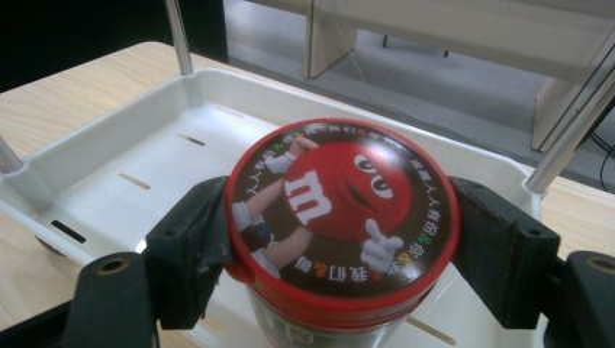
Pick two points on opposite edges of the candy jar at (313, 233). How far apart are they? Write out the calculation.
True size ~ 5.7 cm
Edge pixels: (229, 233), (459, 233)
Size in pixels = 459 - 229 = 230 px
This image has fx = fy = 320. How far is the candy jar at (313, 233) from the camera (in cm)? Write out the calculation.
Depth = focal length * true size / size in pixels = 320 * 5.7 / 230 = 7.9 cm
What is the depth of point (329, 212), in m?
0.080
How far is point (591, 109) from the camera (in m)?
0.174
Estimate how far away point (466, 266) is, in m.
0.084
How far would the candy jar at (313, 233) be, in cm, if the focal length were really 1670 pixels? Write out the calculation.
Depth = focal length * true size / size in pixels = 1670 * 5.7 / 230 = 41.4 cm
